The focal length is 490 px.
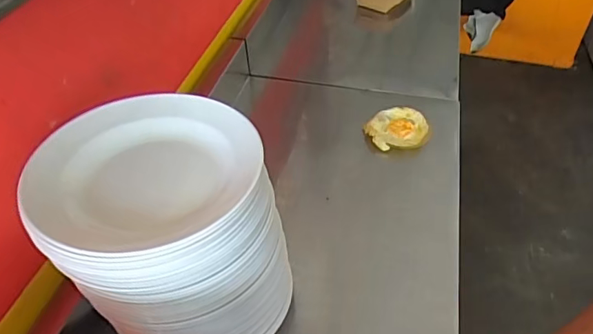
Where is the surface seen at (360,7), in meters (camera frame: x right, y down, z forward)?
(0.191, -0.462, 1.413)

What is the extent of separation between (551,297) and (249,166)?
1.50m

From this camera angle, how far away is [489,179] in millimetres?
2039

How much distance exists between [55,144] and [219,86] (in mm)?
629

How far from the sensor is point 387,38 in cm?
146.6

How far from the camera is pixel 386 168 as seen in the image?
36.42 inches

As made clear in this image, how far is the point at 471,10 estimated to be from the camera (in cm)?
240.4

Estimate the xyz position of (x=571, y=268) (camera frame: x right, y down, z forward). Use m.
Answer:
(1.032, 0.381, 1.714)

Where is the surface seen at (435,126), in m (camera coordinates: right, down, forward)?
(0.289, -0.084, 0.986)

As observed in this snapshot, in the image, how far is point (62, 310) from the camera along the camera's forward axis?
63.1 centimetres

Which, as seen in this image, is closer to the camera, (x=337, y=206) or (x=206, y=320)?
(x=206, y=320)

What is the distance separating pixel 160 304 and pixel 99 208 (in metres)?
0.11

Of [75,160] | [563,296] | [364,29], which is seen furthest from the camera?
[563,296]

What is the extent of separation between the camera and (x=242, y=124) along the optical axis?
0.56 meters

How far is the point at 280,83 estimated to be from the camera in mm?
1141

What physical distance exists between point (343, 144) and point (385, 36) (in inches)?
24.73

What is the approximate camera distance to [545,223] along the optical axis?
1.90m

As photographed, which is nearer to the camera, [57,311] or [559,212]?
[57,311]

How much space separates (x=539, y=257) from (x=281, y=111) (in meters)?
1.24

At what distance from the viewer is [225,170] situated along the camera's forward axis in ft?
1.78

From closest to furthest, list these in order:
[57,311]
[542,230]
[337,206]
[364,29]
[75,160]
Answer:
[75,160] < [57,311] < [337,206] < [364,29] < [542,230]

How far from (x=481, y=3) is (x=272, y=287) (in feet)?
7.41
